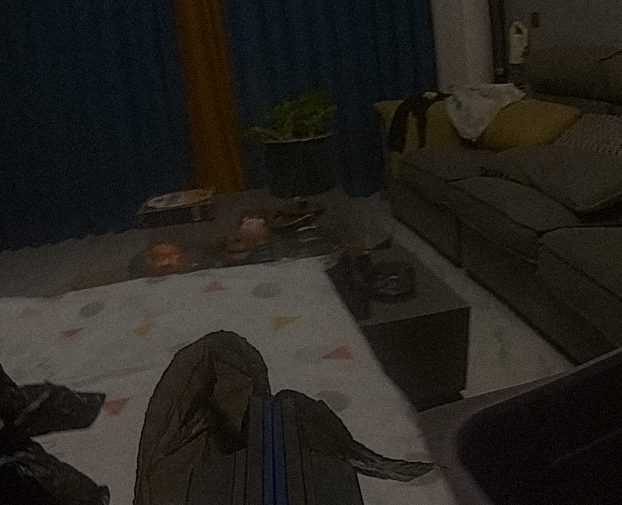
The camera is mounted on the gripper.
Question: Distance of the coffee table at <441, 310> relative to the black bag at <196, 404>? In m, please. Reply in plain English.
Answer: Measured point to point, the black bag at <196, 404> and the coffee table at <441, 310> are 1.00 m apart.

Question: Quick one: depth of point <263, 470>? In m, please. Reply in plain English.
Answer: The scene depth at point <263, 470> is 0.09 m.

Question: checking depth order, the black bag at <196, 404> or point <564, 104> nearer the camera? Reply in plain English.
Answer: Of the two, the black bag at <196, 404> and point <564, 104>, the one nearest the camera is the black bag at <196, 404>.

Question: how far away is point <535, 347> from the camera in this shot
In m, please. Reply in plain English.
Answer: The depth of point <535, 347> is 1.61 m.

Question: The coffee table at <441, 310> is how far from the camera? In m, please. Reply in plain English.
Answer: The scene depth at the coffee table at <441, 310> is 1.08 m.

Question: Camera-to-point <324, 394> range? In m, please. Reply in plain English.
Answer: From where the picture was taken, point <324, 394> is about 0.42 m away.

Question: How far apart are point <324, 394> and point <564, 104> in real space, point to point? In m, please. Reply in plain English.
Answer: The straight-line distance between point <324, 394> and point <564, 104> is 2.36 m.

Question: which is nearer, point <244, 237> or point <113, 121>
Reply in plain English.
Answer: Checking point <244, 237> against point <113, 121>, the one with less depth is point <244, 237>.

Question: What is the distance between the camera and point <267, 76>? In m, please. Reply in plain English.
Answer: Relative to the camera, point <267, 76> sits at a depth of 3.21 m.

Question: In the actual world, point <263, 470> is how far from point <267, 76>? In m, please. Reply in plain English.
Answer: The distance from point <263, 470> to point <267, 76> is 3.31 m.

